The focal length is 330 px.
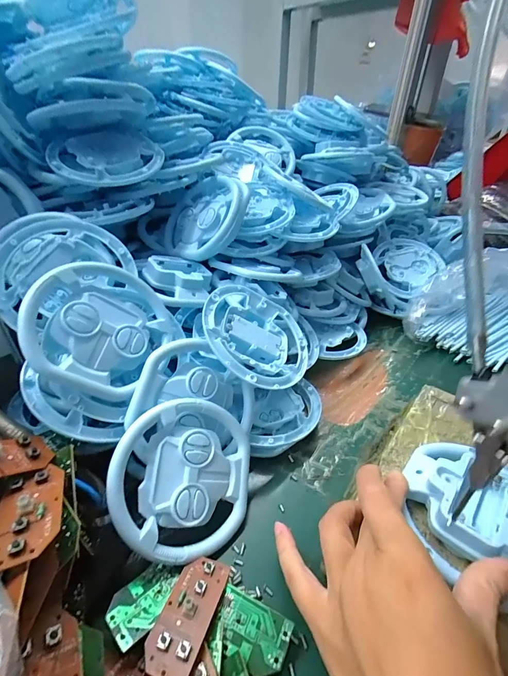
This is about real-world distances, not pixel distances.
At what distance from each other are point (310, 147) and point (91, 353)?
45.4cm

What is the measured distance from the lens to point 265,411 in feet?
1.05

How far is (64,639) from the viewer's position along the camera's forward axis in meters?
0.16

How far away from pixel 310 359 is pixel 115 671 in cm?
27.4

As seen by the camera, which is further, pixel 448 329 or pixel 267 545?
pixel 448 329

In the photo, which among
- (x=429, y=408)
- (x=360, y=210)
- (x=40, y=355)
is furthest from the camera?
(x=360, y=210)

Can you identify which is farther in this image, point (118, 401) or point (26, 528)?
point (118, 401)

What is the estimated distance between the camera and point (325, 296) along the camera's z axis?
420mm

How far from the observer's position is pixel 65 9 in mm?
301

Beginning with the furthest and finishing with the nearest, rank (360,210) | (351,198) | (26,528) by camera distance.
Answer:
(360,210) > (351,198) > (26,528)

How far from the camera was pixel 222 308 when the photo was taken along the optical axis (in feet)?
1.11

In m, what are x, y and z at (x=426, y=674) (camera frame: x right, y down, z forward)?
(0.067, 0.131, 0.129)

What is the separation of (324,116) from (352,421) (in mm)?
446

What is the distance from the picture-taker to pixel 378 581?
155mm

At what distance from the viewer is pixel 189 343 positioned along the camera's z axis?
26.3 centimetres

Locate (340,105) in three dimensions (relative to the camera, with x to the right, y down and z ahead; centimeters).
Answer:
(13.3, -35.8, 51.0)

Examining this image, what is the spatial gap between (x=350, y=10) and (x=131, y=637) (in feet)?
3.17

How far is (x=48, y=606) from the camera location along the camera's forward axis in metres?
0.16

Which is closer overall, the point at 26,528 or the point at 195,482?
the point at 26,528

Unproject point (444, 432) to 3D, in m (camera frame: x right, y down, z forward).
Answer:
(0.167, 0.083, 0.290)

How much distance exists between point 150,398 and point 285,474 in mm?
131

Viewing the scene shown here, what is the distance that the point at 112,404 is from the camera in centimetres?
23.6

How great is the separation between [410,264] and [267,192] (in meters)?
0.24
